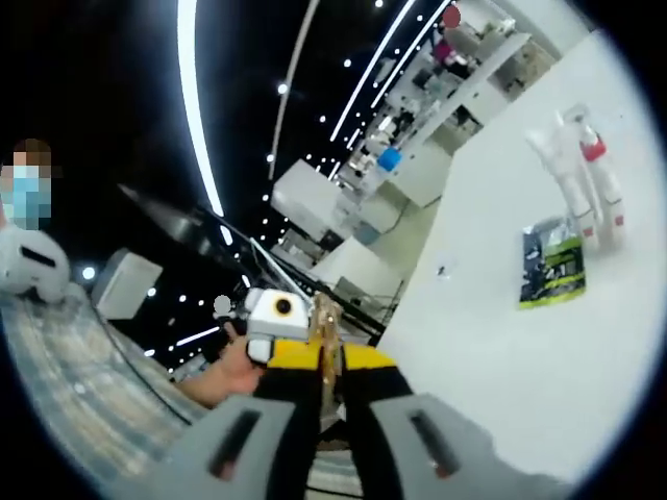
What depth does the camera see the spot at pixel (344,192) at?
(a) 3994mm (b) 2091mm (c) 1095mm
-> a
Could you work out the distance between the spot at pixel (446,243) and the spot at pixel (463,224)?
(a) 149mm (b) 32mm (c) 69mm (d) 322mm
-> c
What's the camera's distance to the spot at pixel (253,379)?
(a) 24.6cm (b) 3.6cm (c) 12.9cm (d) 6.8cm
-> a
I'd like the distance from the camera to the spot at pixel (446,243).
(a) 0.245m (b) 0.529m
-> b
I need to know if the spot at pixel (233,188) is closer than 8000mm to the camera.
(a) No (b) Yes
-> b
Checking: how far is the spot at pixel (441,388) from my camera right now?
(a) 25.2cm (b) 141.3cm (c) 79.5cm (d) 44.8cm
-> a
